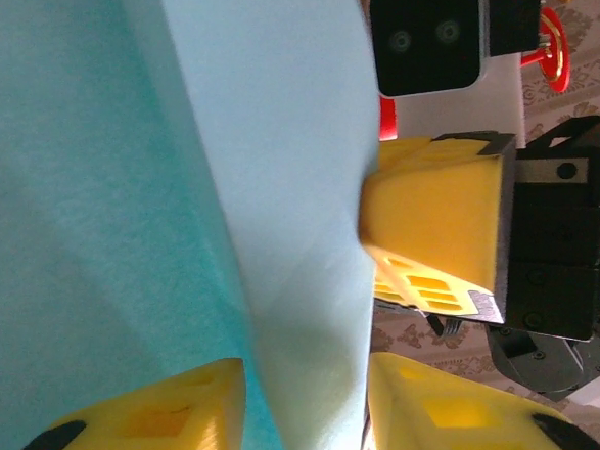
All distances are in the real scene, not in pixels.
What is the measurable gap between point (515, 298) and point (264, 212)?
10.8 centimetres

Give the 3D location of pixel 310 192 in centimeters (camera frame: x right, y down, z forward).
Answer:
(0.2, -0.6, 7.6)

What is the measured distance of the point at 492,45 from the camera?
0.479 feet

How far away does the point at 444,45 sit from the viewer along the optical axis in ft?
0.483

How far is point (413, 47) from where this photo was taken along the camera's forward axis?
153mm

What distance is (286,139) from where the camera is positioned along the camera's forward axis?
0.070 m

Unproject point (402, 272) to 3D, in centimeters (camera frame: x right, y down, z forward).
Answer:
(2.5, 1.1, 9.6)

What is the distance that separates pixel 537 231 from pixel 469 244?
0.210 feet

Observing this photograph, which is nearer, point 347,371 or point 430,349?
point 347,371

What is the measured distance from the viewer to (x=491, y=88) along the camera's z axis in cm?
15.4

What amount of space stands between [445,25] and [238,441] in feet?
0.489

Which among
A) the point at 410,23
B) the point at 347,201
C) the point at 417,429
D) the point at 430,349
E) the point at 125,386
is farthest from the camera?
the point at 430,349

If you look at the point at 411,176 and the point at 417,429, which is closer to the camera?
the point at 417,429

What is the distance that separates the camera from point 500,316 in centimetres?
10.6

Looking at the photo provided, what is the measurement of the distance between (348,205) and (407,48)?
10.0 centimetres

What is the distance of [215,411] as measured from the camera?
0.067 metres

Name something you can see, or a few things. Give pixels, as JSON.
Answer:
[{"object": "thin light blue paper sheet", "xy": [123, 187]}]

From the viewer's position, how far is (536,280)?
0.436ft
